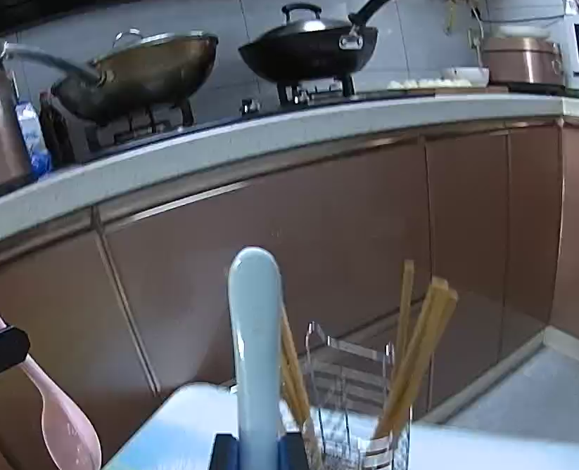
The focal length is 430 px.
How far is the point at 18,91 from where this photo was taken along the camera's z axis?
850mm

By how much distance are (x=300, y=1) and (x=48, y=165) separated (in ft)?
2.874

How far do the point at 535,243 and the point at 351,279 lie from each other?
0.639 meters

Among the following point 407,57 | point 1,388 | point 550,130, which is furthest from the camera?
point 407,57

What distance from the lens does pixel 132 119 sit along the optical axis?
0.789 metres

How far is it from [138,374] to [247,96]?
32.64 inches

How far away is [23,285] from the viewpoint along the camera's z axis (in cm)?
45.8

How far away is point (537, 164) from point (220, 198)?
2.721 ft

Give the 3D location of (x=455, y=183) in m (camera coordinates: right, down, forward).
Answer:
(0.323, -0.113, 0.804)

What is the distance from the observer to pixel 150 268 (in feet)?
1.778

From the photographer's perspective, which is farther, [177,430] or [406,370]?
[177,430]

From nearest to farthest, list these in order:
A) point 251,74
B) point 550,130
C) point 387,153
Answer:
point 387,153
point 550,130
point 251,74

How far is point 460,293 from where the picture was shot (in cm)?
88.5

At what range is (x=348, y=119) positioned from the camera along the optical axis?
2.099 feet

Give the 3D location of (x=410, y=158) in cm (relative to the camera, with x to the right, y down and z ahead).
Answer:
(20.9, -13.9, 72.9)

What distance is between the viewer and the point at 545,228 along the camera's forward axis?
3.418 feet

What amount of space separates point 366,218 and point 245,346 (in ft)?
1.972

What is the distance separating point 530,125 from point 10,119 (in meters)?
1.043

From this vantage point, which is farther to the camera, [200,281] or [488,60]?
[488,60]

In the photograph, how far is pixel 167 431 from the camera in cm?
50.6

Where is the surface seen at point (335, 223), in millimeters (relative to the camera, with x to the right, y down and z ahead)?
(72, -20, 677)

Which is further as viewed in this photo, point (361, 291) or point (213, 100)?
point (213, 100)

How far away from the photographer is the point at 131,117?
0.762 m
